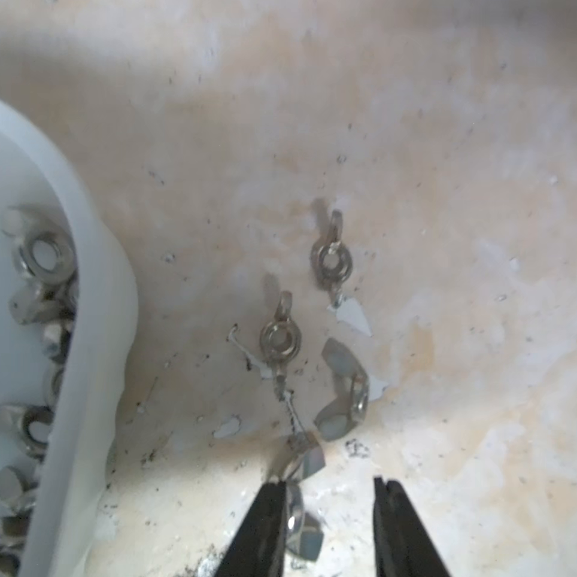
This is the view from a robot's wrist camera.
Checking alignment with the wing nuts near (278,341): does the arm go left or right?
Left
Does the TCP fall short of the wing nuts near (278,341) after 4 centimeters along its heading?
Yes
